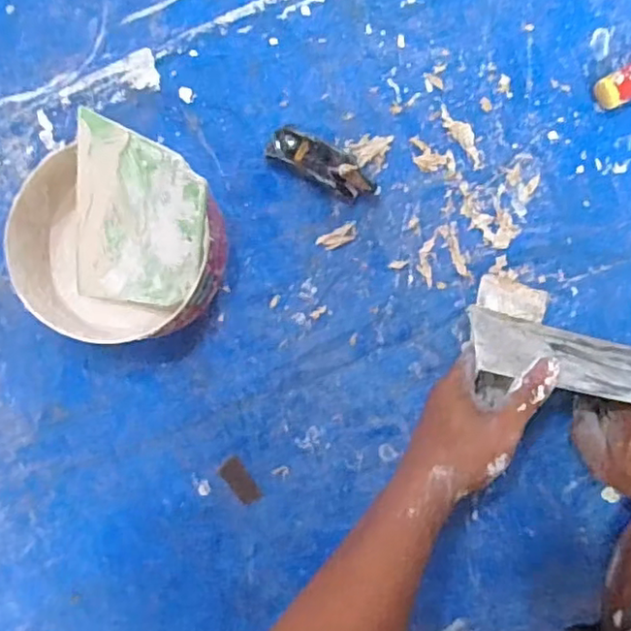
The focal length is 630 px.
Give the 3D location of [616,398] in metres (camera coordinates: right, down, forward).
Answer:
(0.217, 0.060, 0.457)

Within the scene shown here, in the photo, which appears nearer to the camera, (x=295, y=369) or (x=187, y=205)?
(x=187, y=205)

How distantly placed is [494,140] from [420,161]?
69 mm

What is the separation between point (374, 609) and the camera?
0.377m

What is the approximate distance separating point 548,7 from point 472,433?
1.245ft

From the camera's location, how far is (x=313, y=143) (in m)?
0.562

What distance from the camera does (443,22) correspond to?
22.25 inches

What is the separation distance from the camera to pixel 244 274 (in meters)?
0.586

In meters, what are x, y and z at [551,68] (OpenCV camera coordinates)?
(0.206, -0.216, 0.552)

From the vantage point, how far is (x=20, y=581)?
60.7 centimetres

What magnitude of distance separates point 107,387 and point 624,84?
0.529 meters

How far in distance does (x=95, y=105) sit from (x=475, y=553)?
0.540 metres

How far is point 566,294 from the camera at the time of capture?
0.557 m

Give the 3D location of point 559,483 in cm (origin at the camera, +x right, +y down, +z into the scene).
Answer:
(21.4, 14.7, 55.7)

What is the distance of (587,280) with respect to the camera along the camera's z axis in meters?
0.553

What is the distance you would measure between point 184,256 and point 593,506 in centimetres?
41.5

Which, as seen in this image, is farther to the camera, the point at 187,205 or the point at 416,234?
the point at 416,234

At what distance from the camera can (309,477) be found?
0.584 m

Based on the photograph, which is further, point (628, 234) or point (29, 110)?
point (29, 110)

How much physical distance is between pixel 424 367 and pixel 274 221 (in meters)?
0.191

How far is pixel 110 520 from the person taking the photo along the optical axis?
0.601 m
